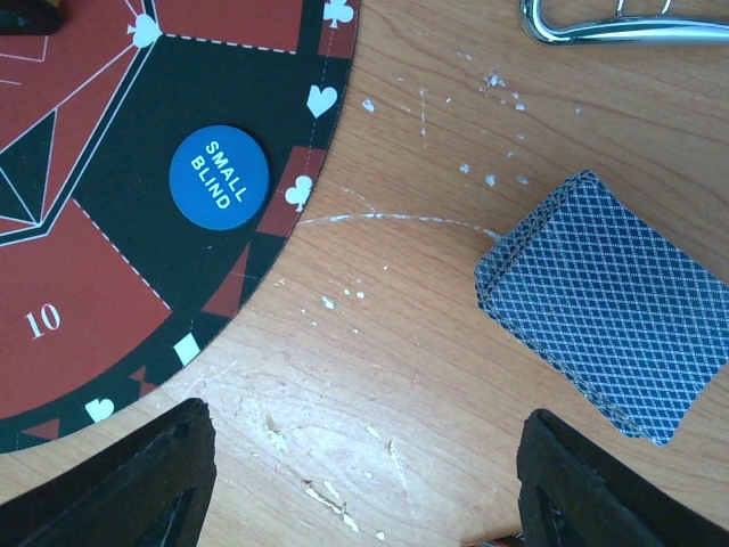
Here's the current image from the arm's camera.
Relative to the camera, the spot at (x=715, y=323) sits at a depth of 16.3 centimetres.
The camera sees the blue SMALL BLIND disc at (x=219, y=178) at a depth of 20.6 centimetres.
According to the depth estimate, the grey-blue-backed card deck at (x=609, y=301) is 16.8 centimetres from the camera.
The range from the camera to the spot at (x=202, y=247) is 21.2 centimetres.
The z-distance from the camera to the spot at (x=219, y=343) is 21.6 centimetres.
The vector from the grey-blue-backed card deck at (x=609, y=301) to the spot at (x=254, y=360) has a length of 15.6 centimetres.
